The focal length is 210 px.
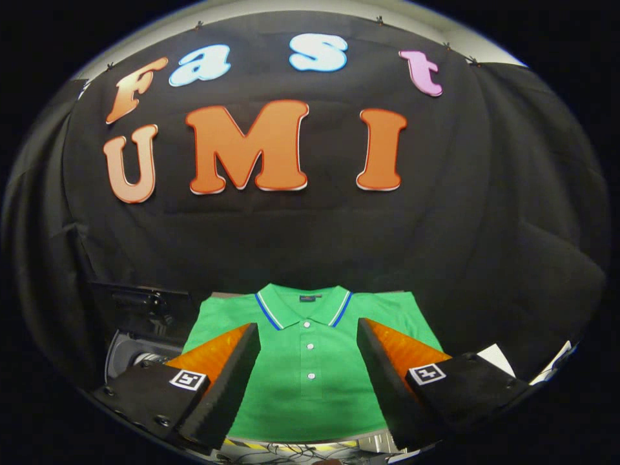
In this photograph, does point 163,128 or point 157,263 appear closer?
point 163,128

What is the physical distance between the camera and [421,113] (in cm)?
51.7

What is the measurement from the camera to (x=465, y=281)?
79.0cm

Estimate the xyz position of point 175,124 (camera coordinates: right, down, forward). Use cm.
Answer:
(-40.1, -37.7, 44.1)

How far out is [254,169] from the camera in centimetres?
55.1

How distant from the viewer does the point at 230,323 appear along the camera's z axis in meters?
0.303

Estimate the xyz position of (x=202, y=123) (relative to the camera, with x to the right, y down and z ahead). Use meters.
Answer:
(-0.306, -0.363, 0.456)

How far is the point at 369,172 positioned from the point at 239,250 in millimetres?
501

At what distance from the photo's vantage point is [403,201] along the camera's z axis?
65.0 cm

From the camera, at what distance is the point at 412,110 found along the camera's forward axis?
1.689 ft

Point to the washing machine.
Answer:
(136, 329)

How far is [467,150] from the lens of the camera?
576 millimetres

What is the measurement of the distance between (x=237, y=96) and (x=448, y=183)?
0.789m

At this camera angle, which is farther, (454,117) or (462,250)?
(462,250)

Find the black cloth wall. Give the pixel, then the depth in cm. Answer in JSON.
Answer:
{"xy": [469, 226], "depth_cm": 72.2}

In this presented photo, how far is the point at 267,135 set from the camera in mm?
507

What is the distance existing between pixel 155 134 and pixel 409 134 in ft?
2.687

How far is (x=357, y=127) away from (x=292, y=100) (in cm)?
21.3

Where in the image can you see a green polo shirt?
(307, 380)
